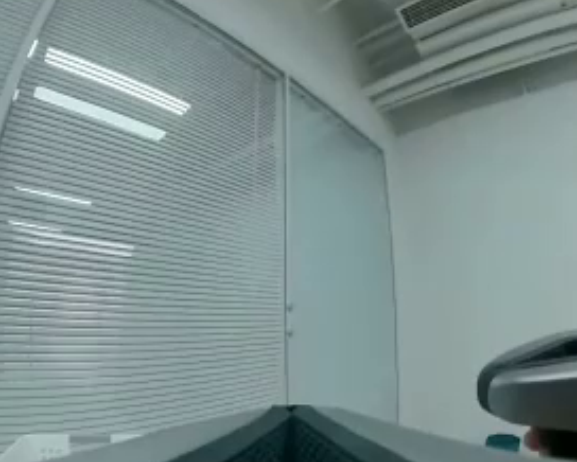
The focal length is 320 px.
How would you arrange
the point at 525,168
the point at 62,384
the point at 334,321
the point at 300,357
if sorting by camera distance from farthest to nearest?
the point at 525,168 > the point at 334,321 > the point at 300,357 > the point at 62,384

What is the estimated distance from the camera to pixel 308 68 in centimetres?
181.1

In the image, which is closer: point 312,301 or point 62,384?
point 62,384

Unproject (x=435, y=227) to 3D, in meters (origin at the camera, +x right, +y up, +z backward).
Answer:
(1.065, 0.032, -2.186)

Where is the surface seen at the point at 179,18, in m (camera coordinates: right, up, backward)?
(-0.462, 0.906, -1.194)

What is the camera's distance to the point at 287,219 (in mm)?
1426

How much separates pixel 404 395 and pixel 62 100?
94.93 inches

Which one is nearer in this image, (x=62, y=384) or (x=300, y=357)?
(x=62, y=384)

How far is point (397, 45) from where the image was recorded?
7.830ft

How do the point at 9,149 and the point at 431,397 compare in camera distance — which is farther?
the point at 431,397

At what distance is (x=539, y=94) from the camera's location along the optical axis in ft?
6.143

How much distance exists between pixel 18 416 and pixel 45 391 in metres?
0.095

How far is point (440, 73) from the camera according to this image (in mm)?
2048

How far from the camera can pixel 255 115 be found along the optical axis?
1.421 meters

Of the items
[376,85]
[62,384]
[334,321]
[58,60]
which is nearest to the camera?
[62,384]

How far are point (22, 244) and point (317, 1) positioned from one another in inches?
93.77

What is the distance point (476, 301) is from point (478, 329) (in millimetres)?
184

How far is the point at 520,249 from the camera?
1.793m

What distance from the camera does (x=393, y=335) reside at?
197.8 centimetres

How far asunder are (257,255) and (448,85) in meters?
1.929

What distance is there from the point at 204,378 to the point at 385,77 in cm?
231.3

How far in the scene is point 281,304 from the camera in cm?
129.9

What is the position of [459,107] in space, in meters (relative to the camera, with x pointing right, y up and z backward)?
(1.336, 0.997, -2.270)
